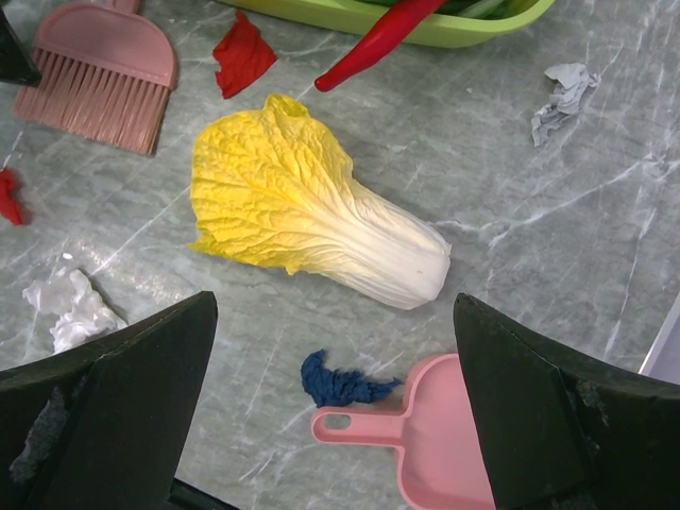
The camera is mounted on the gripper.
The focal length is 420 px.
Would the left-right distance between the yellow toy cabbage and the pink dustpan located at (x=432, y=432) start shrinking if the yellow toy cabbage rolled toward the right of the picture?
Answer: yes
Suppose the image is a map with north at the top. Is the pink dustpan north of the yellow toy cabbage?
Answer: no
If the yellow toy cabbage rolls and bumps the pink dustpan, does the pink dustpan get pushed left or right as the camera sees it?
Answer: right
